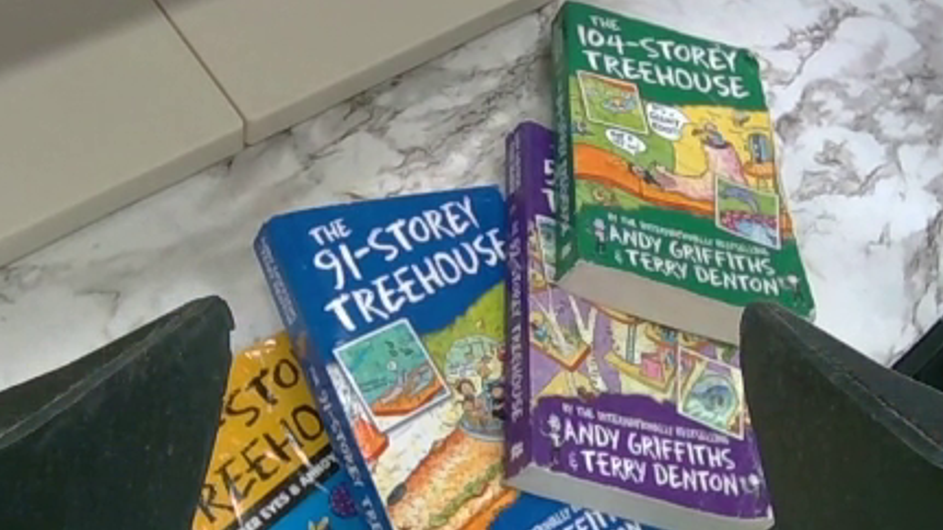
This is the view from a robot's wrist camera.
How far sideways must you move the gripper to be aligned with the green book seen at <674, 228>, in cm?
right by 8
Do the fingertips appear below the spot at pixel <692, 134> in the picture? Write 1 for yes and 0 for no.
1
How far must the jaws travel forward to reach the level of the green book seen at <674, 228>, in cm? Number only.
19
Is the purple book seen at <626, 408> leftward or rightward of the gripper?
right
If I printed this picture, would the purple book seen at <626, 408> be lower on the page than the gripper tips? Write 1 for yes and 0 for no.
1
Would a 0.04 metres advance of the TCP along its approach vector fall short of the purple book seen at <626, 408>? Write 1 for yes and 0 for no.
1
